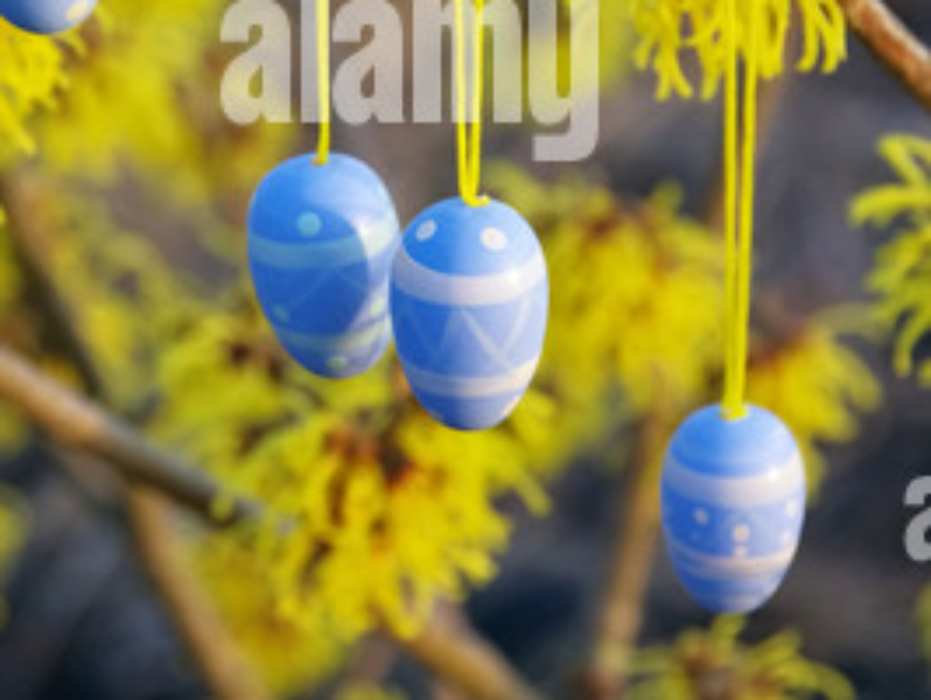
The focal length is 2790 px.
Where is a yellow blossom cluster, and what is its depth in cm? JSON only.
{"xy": [337, 477], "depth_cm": 54.4}
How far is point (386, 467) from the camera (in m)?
0.55
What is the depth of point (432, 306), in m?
0.41
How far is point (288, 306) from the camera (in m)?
0.43
